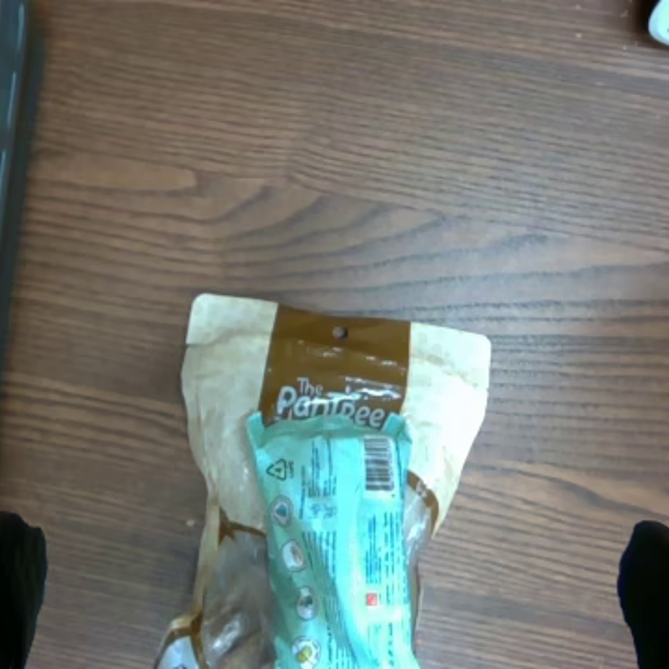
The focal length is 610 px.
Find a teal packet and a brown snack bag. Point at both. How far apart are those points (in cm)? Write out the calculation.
Teal packet: at (329, 461), depth ≈ 26.6 cm
Brown snack bag: at (288, 363), depth ≈ 29.3 cm
Offset across the image ≈ 4.6 cm
Depth offset = 29.3 - 26.6 = 2.7 cm
Total distance = √(offset across the image² + depth offset²) = √(4.6² + 2.7²) = 5.3 cm
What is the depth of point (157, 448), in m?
0.317
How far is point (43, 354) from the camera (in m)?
0.318
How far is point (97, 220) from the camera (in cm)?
31.9
